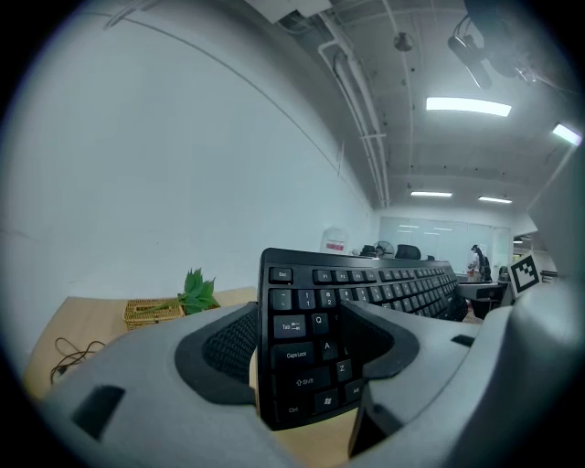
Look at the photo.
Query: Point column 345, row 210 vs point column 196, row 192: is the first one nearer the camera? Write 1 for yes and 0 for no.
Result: 0
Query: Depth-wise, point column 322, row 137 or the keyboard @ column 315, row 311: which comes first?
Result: keyboard @ column 315, row 311
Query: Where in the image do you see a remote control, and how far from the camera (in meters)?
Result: remote control not found
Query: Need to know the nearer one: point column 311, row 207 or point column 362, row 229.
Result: point column 311, row 207
